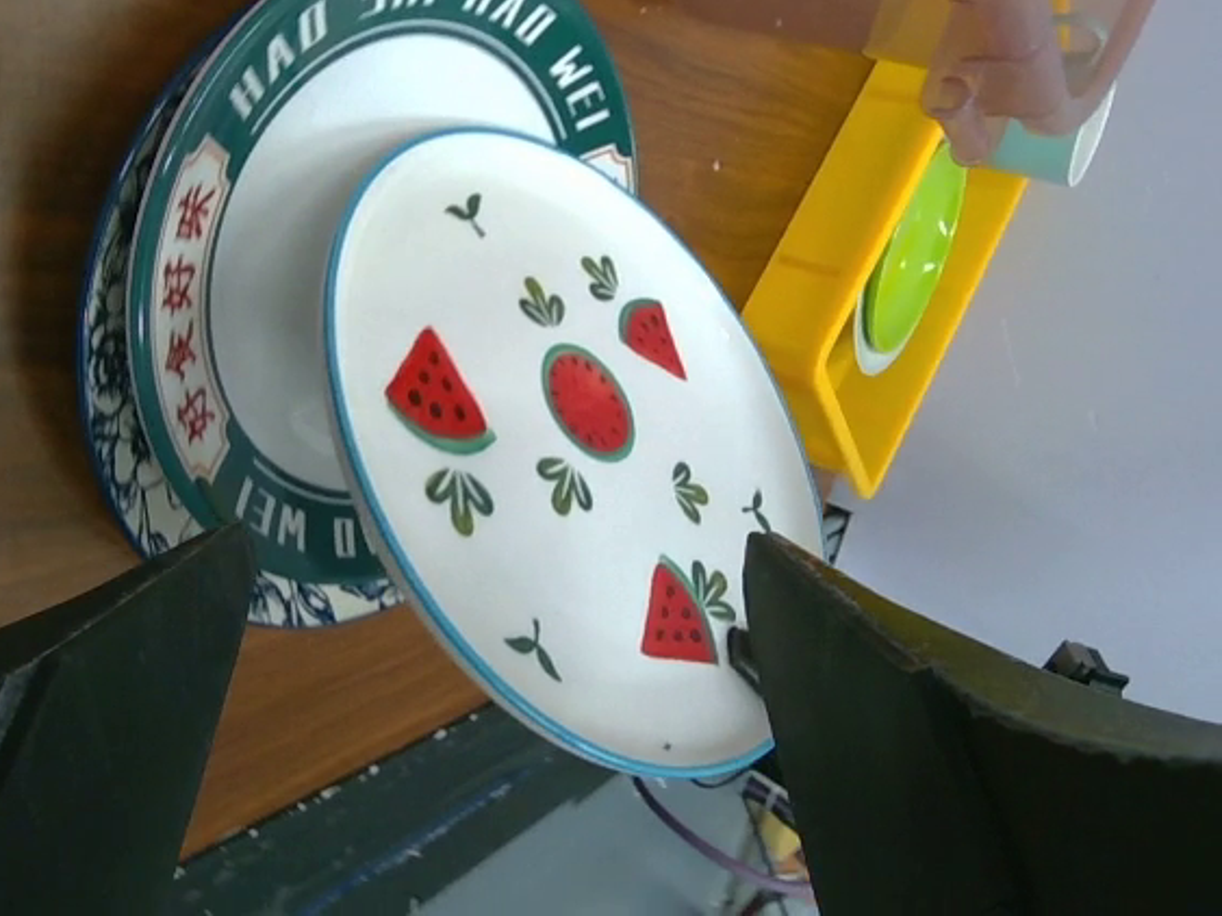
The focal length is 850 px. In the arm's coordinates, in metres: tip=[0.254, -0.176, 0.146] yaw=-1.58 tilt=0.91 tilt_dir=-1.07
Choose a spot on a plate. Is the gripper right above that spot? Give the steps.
Plate: at (567, 439)
Where the gripper would land: (318, 446)
Gap right in the picture ≈ 0.086 m
Gap up in the picture ≈ -0.033 m
Picture right, in the arm's axes = (cos(yaw), sin(yaw)) = (cos(-1.58), sin(-1.58)) = (-0.009, -1.000)
Picture up, in the arm's axes = (-sin(yaw), cos(yaw)) = (1.000, -0.009)
Move = gap right * picture right + gap up * picture up = 0.086 * (-0.009, -1.000) + (-0.033) * (1.000, -0.009) = (-0.034, -0.086) m
Target = tip + move = (0.254, -0.176) + (-0.034, -0.086) = (0.220, -0.262) m
Length of the move = sqrt((-0.034)^2 + (-0.086)^2) = 0.092 m
Lined up (within 0.02 m)? 0.092 >= 0.02, so no
